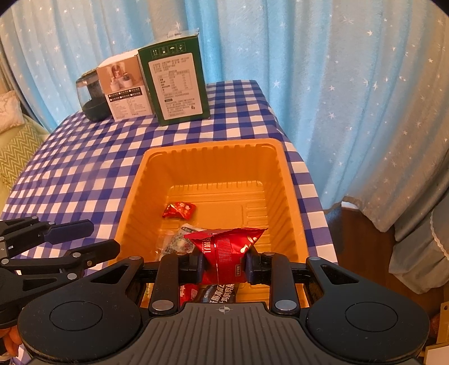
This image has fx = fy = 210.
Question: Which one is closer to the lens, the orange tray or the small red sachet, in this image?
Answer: The orange tray

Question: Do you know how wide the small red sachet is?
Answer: 0.026 m

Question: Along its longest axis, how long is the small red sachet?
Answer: 0.045 m

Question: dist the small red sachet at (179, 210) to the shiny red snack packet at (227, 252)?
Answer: 0.197 m

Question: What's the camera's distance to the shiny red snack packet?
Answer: 0.113 m

